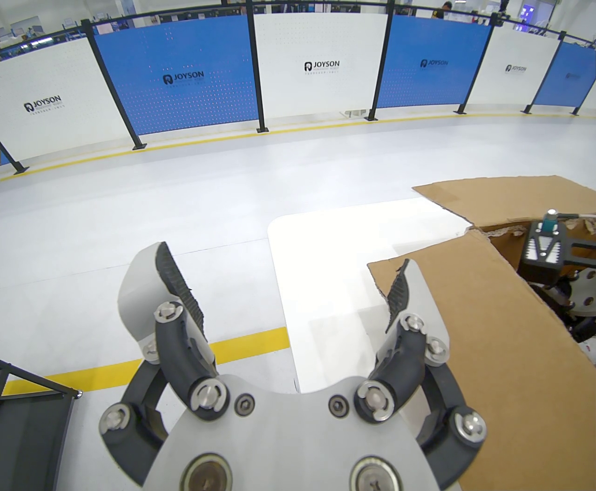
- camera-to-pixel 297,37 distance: 7 feet
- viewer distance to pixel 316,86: 8 feet
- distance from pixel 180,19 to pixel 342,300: 9 feet
